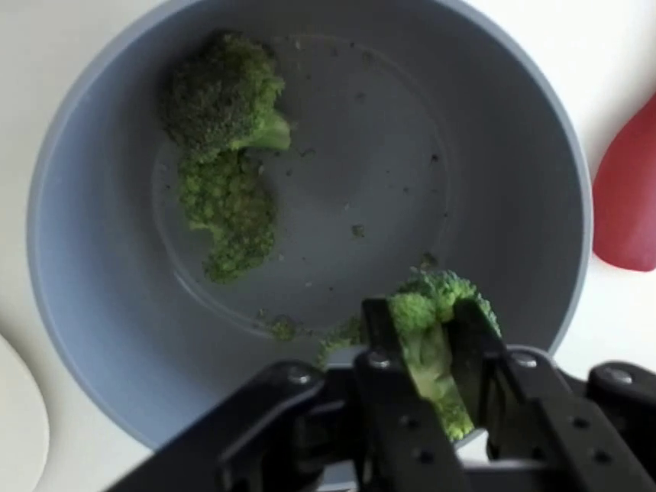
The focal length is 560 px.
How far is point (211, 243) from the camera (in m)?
0.302
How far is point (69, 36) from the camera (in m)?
0.272
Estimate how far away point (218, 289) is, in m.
0.315
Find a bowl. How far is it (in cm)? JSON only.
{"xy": [431, 166], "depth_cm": 29.9}
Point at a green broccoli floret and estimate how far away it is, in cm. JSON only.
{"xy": [221, 117], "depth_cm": 22.8}
